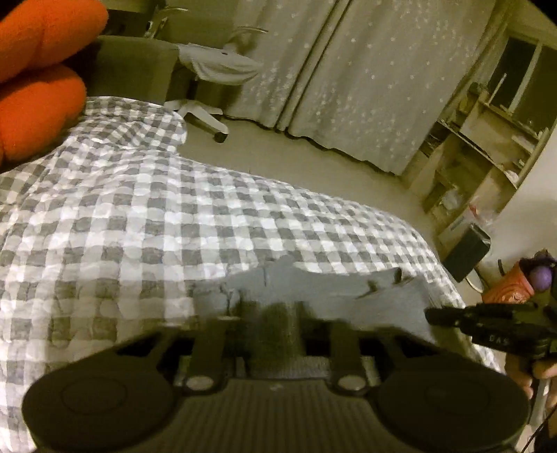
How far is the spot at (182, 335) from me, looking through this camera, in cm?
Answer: around 8.5 cm
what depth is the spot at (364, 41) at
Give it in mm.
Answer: around 1302 mm
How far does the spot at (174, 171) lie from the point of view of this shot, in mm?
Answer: around 297 mm
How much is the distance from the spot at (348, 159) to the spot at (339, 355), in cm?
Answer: around 215.7 cm
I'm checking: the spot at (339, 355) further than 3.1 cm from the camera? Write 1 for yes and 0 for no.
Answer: 1
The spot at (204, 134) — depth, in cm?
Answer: around 134.5 cm
